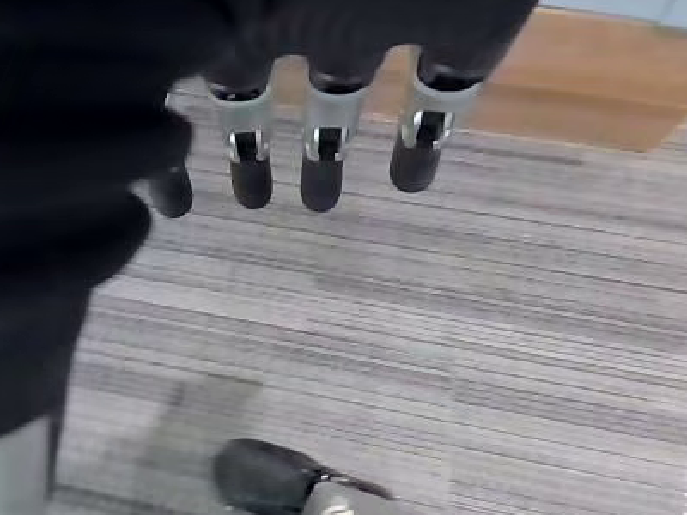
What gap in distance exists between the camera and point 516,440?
0.555m

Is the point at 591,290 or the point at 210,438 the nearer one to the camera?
the point at 210,438

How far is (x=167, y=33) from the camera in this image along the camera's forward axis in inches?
2.39

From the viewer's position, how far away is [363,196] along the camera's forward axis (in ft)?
2.109

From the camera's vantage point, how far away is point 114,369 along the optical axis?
1.735 feet

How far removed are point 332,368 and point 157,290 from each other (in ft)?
0.676

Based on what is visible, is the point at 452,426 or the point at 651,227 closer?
the point at 452,426

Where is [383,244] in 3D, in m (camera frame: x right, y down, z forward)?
(0.042, -0.014, 0.621)

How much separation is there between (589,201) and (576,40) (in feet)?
0.603

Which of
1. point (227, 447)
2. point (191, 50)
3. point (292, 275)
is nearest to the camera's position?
point (191, 50)

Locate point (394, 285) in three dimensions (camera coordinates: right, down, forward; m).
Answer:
(0.052, 0.030, 0.603)

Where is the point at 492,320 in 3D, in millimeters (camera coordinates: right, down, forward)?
(149, 65, 600)

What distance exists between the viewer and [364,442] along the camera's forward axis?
53.5 centimetres

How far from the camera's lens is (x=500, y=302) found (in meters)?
0.609

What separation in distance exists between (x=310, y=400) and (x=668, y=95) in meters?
0.463

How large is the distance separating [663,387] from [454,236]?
0.788 ft

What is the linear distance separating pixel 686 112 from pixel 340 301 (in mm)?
393

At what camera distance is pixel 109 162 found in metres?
0.057

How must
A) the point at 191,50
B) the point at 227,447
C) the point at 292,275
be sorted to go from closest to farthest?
the point at 191,50 → the point at 227,447 → the point at 292,275

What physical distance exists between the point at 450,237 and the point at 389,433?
0.225 m

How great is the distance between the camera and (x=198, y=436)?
514mm

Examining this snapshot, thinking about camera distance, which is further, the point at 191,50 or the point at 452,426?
the point at 452,426

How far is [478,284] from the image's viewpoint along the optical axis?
2.016ft
